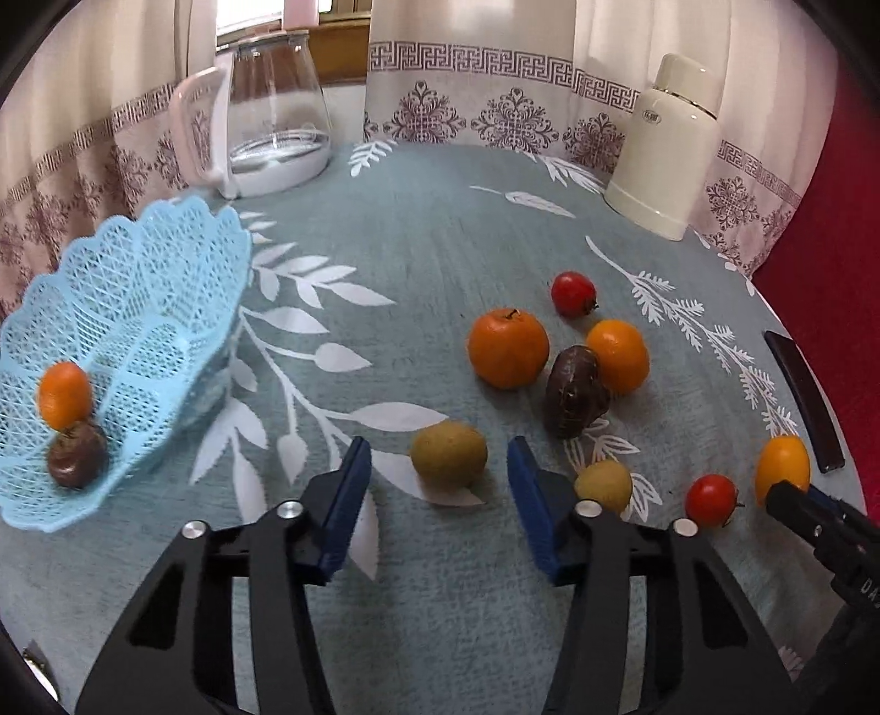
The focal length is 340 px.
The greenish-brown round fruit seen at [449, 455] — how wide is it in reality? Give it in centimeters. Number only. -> 2.9
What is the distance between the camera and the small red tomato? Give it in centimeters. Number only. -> 10.8
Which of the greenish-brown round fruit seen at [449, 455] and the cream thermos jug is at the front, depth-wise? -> greenish-brown round fruit
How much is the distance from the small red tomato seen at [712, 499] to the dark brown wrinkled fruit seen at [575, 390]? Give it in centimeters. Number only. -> 9.2
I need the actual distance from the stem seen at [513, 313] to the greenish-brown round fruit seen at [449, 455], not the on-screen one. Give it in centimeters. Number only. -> 7.3
